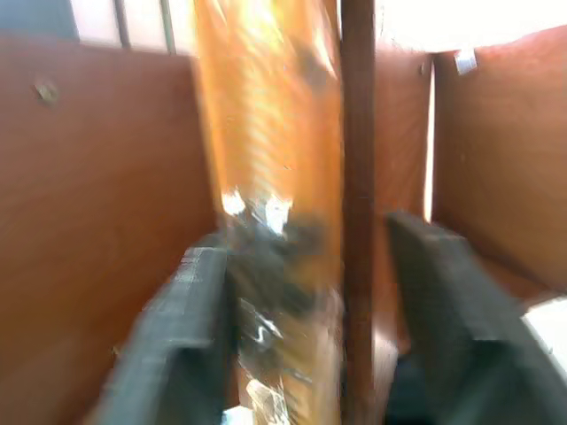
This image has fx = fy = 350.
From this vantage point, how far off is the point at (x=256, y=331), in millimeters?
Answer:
Depth: 80 millimeters.
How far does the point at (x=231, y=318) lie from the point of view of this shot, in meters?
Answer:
The camera is 0.082 meters from the point at (x=231, y=318).
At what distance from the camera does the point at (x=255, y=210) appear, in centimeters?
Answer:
Roughly 7.2 centimeters from the viewpoint.
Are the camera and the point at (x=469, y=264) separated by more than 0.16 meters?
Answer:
no
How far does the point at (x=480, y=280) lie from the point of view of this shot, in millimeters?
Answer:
Around 68 millimeters.
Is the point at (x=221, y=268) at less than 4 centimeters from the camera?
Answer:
no
